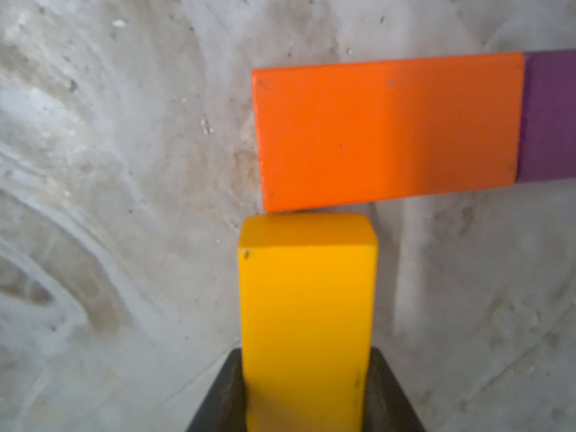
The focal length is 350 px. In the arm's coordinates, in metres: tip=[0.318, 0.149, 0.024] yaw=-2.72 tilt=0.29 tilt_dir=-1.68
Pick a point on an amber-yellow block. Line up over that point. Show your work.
Amber-yellow block: pixel (305, 291)
Going straight down, the gripper lands at: (308, 366)
Error right in the picture: about -0.003 m
Error up in the picture: about 0.030 m
Picture right, in the arm's axes = (cos(yaw), sin(yaw)) = (cos(-2.72), sin(-2.72)) = (-0.912, -0.409)
Picture up, in the arm's axes = (-sin(yaw), cos(yaw)) = (0.409, -0.912)
Move = error right * picture right + error up * picture up = -0.003 * (-0.912, -0.409) + 0.030 * (0.409, -0.912) = (0.015, -0.026) m
Target = tip + move = (0.318, 0.149) + (0.015, -0.026) = (0.333, 0.123) m
Distance to move = sqrt(0.015^2 + (-0.026)^2) = 0.030 m
Lined up before moving (within 0.02 m)? 0.030 >= 0.02, so no
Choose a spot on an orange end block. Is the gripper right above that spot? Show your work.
Orange end block: pixel (388, 134)
Going straight down, the gripper lands at: (308, 366)
Error right in the picture: about 0.015 m
Error up in the picture: about 0.061 m
Picture right, in the arm's axes = (cos(yaw), sin(yaw)) = (cos(-2.72), sin(-2.72)) = (-0.912, -0.409)
Picture up, in the arm's axes = (-sin(yaw), cos(yaw)) = (0.409, -0.912)
Move = error right * picture right + error up * picture up = 0.015 * (-0.912, -0.409) + 0.061 * (0.409, -0.912) = (0.011, -0.062) m
Target = tip + move = (0.318, 0.149) + (0.011, -0.062) = (0.329, 0.087) m
Distance to move = sqrt(0.011^2 + (-0.062)^2) = 0.063 m
Lined up (within 0.02 m)? 0.063 >= 0.02, so no
